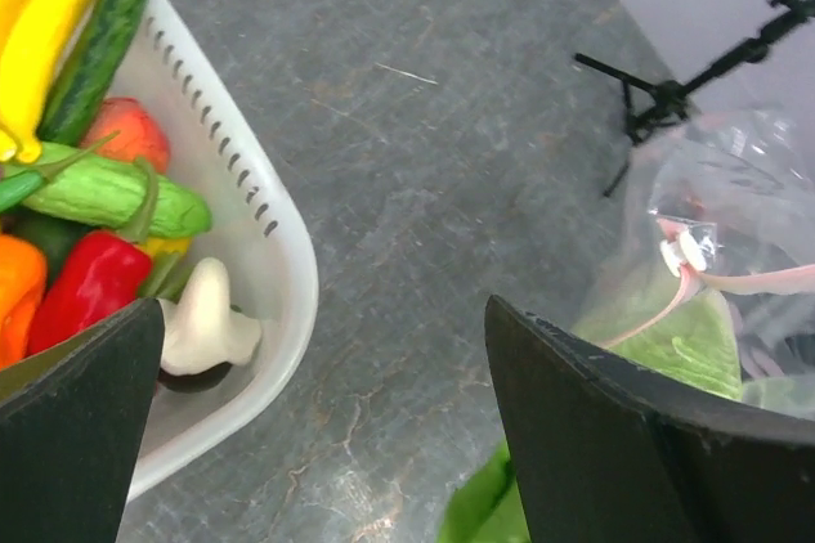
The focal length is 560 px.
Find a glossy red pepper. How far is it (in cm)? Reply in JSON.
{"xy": [106, 266], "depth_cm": 30.9}
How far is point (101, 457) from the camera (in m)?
0.107
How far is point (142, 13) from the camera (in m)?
0.333
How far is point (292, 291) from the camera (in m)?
0.309
